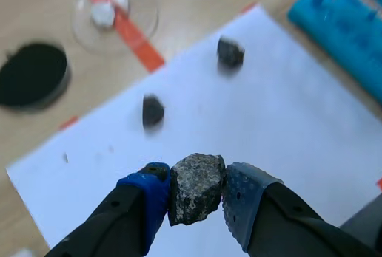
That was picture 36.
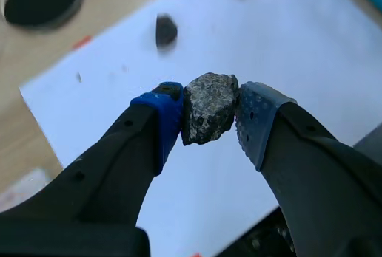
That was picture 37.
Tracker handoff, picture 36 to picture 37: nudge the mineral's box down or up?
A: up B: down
A: up
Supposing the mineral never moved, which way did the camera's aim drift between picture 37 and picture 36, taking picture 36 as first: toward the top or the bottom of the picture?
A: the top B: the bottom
B: the bottom
